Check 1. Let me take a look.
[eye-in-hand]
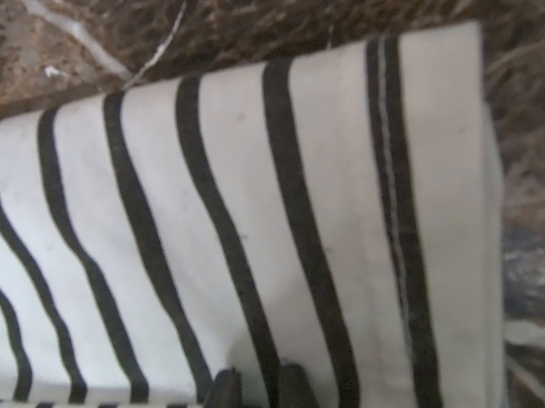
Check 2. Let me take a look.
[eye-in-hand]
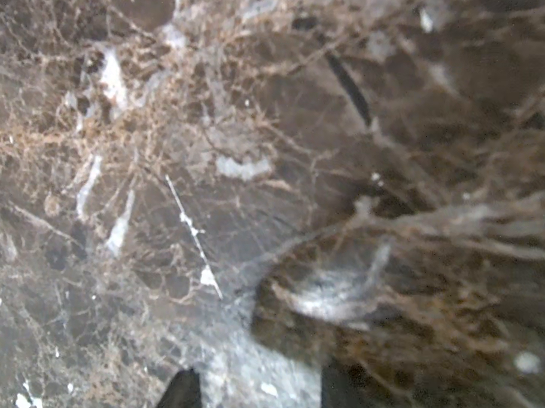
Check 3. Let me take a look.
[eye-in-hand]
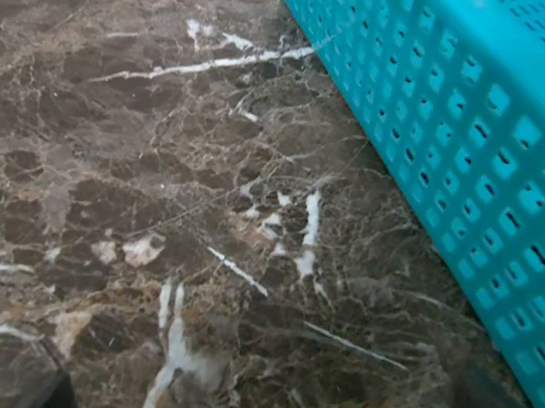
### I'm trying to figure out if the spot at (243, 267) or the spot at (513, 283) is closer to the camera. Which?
The spot at (513, 283).

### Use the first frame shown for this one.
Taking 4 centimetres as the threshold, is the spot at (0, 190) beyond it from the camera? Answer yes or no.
Yes.

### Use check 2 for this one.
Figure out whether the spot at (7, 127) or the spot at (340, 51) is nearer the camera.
The spot at (340, 51).

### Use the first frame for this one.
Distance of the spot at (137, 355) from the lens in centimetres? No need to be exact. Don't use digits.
Eleven centimetres.

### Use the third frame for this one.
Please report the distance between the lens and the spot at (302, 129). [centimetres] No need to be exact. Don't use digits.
Twenty centimetres.

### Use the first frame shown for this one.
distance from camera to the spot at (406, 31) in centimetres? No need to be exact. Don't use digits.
Seven centimetres.

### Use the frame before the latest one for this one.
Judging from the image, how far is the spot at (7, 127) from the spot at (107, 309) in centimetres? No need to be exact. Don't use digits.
Seven centimetres.

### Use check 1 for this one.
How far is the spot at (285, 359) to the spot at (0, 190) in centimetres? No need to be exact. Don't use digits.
Eight centimetres.

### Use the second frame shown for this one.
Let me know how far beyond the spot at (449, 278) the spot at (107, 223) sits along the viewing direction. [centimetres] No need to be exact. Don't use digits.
Four centimetres.

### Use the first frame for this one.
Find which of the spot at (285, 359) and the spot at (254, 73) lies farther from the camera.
The spot at (285, 359).

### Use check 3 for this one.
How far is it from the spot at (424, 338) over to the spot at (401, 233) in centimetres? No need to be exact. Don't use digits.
Four centimetres.

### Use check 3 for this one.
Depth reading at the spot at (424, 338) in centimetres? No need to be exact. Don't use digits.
Sixteen centimetres.

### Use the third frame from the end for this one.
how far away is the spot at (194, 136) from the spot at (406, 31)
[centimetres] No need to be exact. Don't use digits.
Four centimetres.

